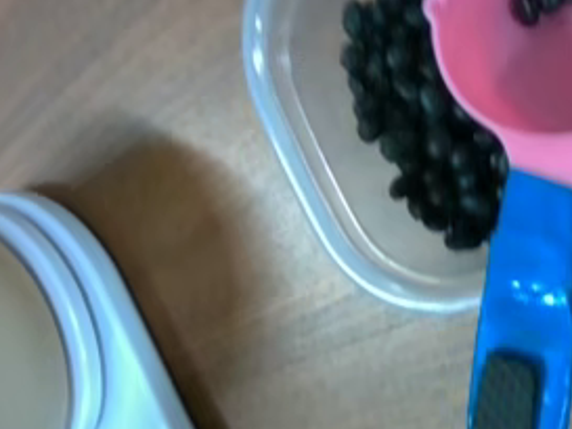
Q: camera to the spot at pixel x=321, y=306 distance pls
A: About 29.5 cm.
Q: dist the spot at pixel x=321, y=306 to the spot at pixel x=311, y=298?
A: It comes to 0.6 cm.
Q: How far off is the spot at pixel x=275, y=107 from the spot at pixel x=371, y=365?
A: I get 13.2 cm.
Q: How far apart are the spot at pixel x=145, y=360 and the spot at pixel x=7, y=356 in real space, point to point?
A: About 6.2 cm.
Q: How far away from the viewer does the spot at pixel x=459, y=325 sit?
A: Close to 25.4 cm.
